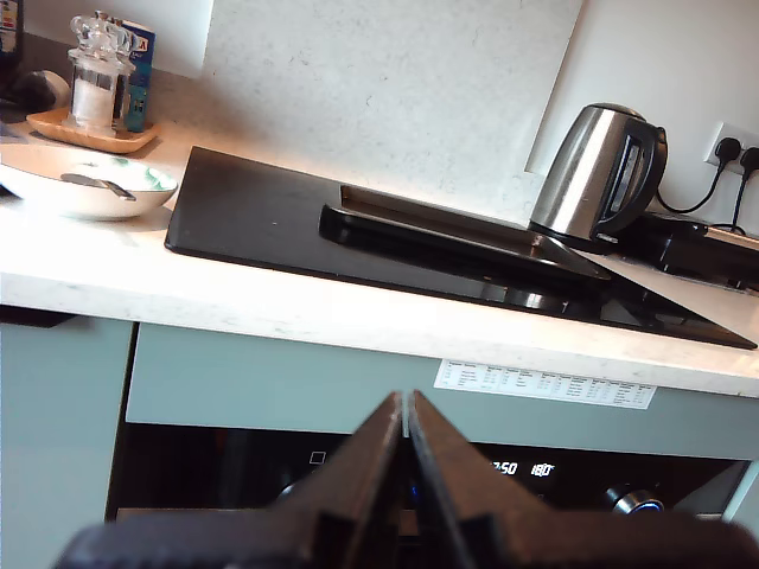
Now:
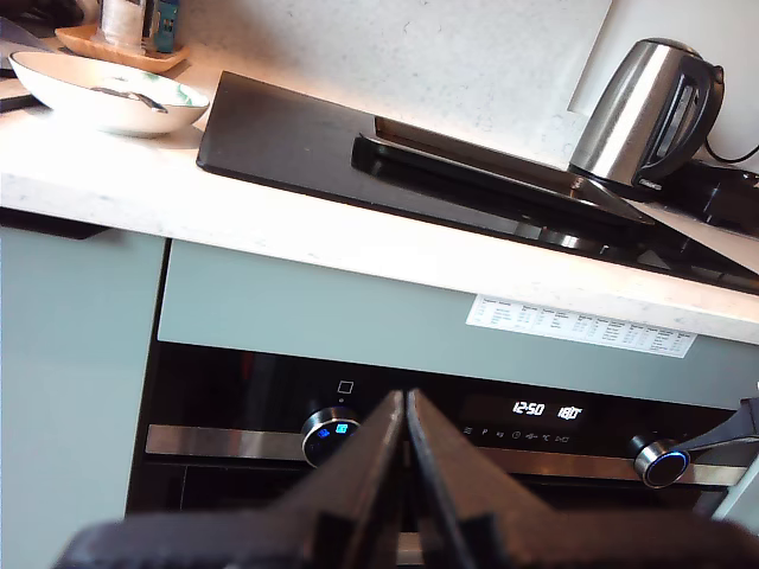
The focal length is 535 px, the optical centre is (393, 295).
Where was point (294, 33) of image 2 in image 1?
[262, 109]
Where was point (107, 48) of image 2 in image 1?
[78, 131]
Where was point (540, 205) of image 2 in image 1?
[501, 265]
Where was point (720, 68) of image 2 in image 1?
[662, 129]
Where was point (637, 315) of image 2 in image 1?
[597, 371]
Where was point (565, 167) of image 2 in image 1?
[525, 224]
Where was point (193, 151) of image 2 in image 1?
[162, 232]
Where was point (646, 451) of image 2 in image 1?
[621, 503]
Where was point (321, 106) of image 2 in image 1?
[290, 176]
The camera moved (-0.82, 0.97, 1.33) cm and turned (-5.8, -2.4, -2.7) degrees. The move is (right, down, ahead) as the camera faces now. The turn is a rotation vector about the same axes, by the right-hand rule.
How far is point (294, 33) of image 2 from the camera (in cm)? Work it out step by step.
In image 1: (262, 109)
Lens distortion: small
With the camera's turn undone = (262, 109) rotated by (5.8, 2.4, 2.7) degrees = (291, 42)
Parallax in y = 42 − 33 = 9 px, too small to triangulate
Depth by eye ≈ 95.2 cm
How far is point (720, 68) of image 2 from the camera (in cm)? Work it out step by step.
In image 1: (662, 129)
Lens distortion: small
With the camera's turn undone = (662, 129) rotated by (5.8, 2.4, 2.7) degrees = (711, 77)
Parallax in x = 711 − 720 = -9 px, too small to triangulate
Depth by eye ≈ 88.3 cm
